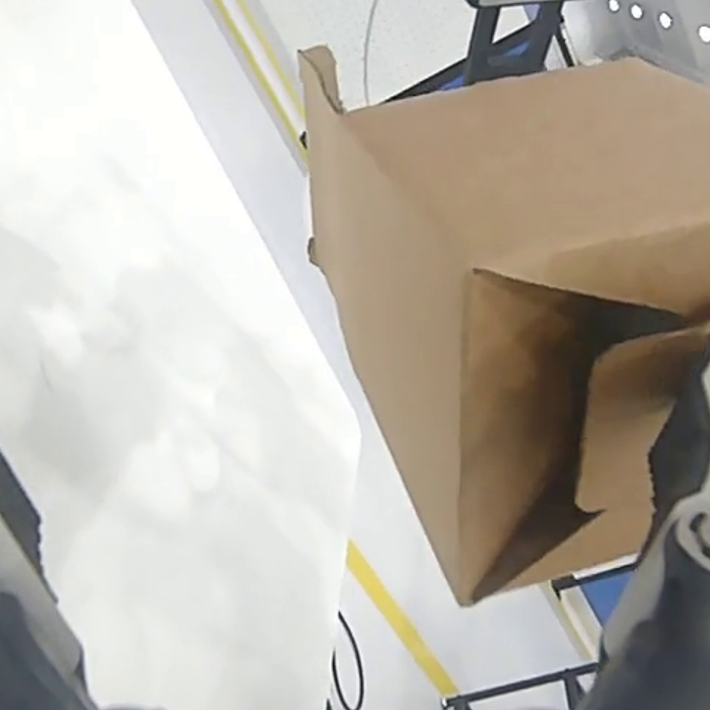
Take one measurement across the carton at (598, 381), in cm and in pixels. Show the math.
Actual span ≈ 11.4 cm
Endpoints: (592, 564), (610, 63)
Span in the image = √((610 - 592)² + (564 - 63)²) = 501 px
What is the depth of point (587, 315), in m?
0.117
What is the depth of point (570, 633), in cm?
374.2
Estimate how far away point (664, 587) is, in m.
0.080
